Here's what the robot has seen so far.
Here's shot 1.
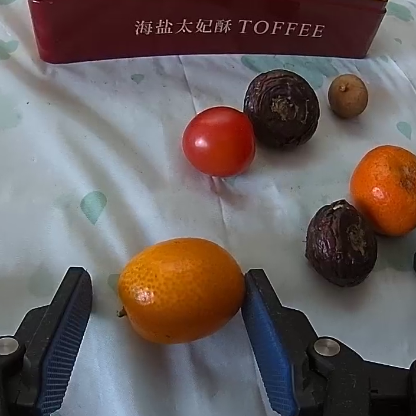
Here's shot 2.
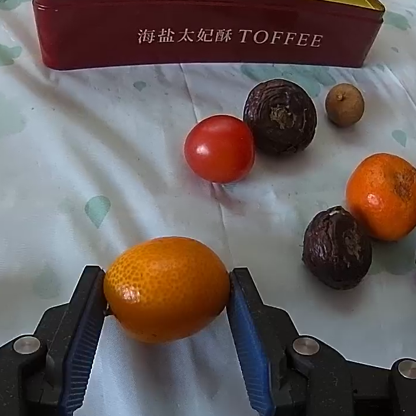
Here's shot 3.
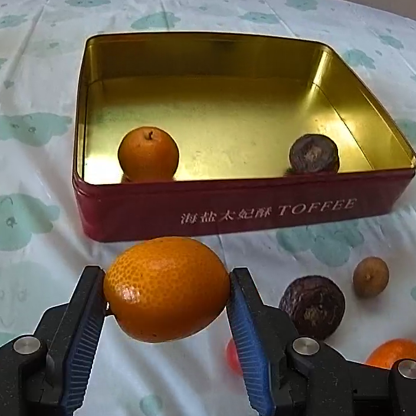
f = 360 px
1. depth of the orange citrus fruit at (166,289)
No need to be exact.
10 centimetres
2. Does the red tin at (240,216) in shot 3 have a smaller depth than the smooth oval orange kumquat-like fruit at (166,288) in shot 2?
no
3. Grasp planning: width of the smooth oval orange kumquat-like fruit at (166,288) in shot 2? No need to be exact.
4 centimetres
